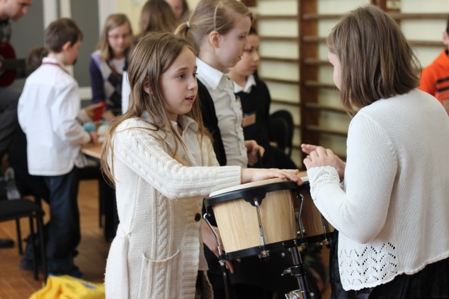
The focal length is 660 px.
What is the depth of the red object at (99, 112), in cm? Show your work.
Edges: (103, 101), (94, 121)
Real span ≈ 15.2 cm
Span in pixels = sqrt((103 - 94)^2 + (121 - 101)^2) = 22 px
Distance = focal length * real span / span in pixels = 660 * 15.2 / 22 = 456.0 cm
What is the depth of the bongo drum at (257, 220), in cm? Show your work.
Edges: (203, 216), (297, 215)
Real span ≈ 26.3 cm
Span in pixels = sqrt((297 - 203)^2 + (216 - 215)^2) = 94 px
Distance = focal length * real span / span in pixels = 660 * 26.3 / 94 = 184.7 cm
